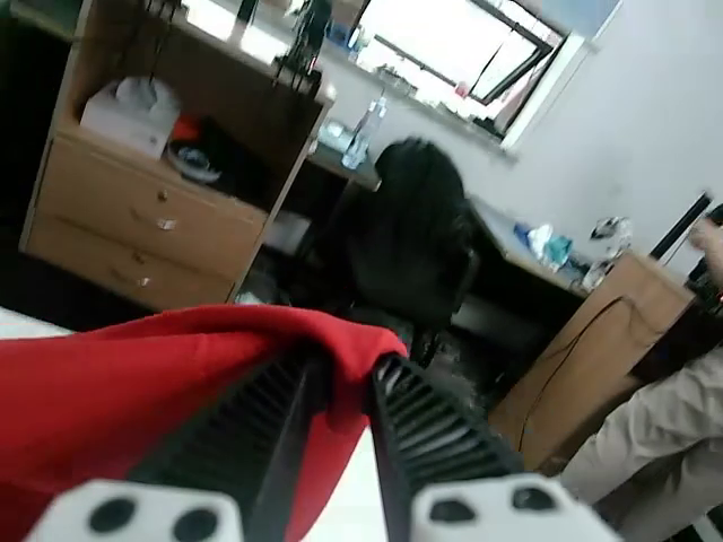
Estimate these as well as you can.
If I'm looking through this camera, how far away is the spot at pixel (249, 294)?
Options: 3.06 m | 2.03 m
2.03 m
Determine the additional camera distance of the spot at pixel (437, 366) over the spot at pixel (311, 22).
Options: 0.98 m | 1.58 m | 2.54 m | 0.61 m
0.98 m
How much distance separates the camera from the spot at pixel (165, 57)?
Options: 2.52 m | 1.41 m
1.41 m
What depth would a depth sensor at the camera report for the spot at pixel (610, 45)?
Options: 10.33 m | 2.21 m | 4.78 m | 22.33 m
2.21 m
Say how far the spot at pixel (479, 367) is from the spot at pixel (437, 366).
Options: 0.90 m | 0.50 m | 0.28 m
0.28 m
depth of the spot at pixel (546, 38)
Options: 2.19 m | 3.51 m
2.19 m
